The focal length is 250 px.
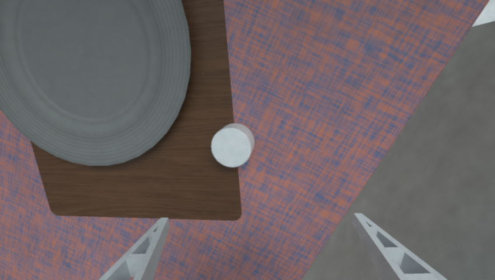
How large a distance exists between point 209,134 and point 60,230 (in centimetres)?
25.5

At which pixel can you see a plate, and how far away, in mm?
[93, 74], 270 mm

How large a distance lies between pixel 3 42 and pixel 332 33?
1.116 feet

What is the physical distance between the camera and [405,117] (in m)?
0.23

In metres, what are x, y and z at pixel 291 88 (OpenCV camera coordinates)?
(0.042, -0.050, 0.246)

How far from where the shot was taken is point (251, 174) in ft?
0.90

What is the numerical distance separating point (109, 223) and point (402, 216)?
0.49 metres

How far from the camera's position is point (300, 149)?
0.851 ft

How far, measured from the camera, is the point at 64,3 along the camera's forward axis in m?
0.26

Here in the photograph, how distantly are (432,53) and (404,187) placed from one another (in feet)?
1.22

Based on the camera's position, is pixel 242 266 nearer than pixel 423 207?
Yes

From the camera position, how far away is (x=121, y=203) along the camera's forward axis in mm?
312

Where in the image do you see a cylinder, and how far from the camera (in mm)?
(233,145), 242 mm

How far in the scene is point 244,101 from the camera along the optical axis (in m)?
0.26

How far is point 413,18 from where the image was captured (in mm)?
215

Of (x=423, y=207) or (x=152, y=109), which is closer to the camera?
(x=152, y=109)

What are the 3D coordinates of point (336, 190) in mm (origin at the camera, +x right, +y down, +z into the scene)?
(93, 53, 264)

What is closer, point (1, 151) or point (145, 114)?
point (145, 114)
